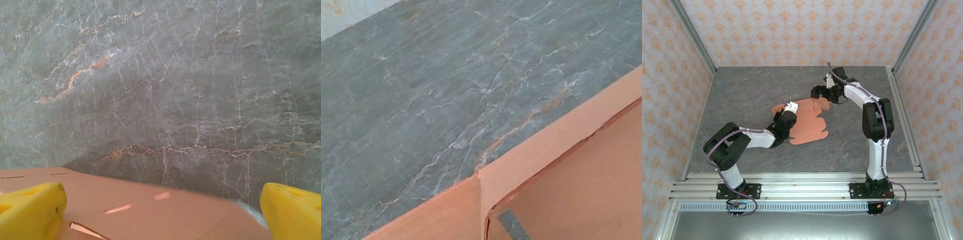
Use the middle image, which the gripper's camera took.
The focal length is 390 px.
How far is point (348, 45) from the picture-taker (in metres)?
0.433

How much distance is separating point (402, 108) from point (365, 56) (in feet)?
0.376

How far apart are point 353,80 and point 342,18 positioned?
0.120 metres

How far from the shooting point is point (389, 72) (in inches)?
14.11

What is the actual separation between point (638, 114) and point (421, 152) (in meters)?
0.186

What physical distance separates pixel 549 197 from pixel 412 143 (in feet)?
0.605

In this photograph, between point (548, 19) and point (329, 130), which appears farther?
point (329, 130)

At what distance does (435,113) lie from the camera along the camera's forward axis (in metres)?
0.293

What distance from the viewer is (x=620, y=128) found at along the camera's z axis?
0.354 feet

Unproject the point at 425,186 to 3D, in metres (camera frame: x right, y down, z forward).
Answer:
(-0.036, 0.043, 0.248)

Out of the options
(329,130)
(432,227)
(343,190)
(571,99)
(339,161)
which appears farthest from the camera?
(329,130)

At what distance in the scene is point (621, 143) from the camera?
4.29 inches

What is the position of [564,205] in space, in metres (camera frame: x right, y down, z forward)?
(0.024, 0.025, 0.114)

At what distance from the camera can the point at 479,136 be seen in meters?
0.259

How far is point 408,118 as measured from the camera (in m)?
0.303

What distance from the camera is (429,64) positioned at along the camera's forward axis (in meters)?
0.340

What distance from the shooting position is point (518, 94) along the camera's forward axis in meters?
0.269

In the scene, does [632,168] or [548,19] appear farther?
[548,19]

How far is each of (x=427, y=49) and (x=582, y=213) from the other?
270 mm

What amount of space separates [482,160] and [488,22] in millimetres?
150

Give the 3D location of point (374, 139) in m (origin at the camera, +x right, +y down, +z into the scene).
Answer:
(-0.083, 0.015, 0.303)

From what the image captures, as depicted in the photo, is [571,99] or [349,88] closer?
[571,99]

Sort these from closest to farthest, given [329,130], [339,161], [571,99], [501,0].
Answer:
[571,99] → [339,161] → [329,130] → [501,0]
